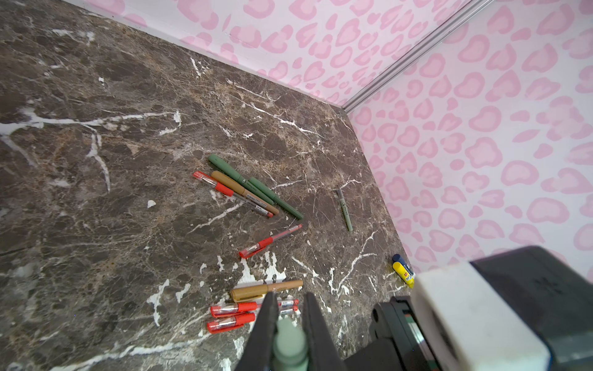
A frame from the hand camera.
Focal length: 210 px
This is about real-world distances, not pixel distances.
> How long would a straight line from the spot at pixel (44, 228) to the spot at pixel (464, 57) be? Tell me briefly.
~98 cm
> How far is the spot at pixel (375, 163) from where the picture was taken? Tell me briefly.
Looks like 85 cm.
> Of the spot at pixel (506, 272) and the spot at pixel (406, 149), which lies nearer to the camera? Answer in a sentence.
The spot at pixel (506, 272) is closer to the camera.
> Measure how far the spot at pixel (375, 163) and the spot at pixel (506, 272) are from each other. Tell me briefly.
Somewhere around 83 cm.
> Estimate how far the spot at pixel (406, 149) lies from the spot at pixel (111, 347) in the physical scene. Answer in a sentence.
That's roughly 87 cm.
